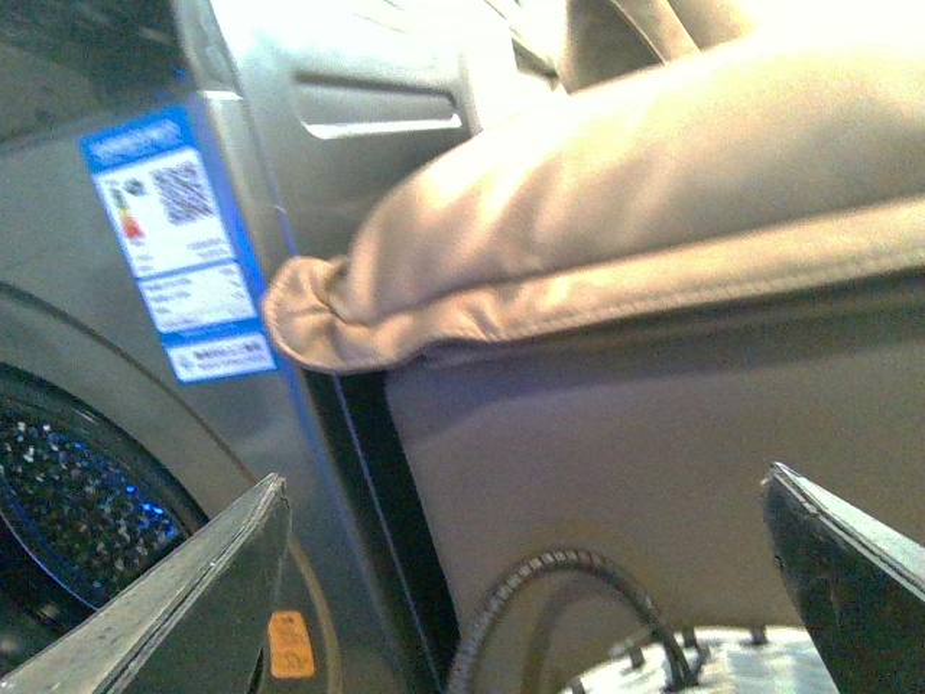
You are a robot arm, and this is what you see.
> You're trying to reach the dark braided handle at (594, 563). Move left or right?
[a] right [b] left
a
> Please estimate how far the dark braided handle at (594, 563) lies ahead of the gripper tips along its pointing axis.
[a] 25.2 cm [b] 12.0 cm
b
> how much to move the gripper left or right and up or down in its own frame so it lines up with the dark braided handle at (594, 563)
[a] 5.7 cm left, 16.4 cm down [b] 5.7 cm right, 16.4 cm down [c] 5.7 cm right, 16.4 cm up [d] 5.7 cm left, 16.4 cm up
b
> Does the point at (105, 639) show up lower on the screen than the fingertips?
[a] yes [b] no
a
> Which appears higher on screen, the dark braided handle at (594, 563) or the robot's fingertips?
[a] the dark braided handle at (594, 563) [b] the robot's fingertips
b
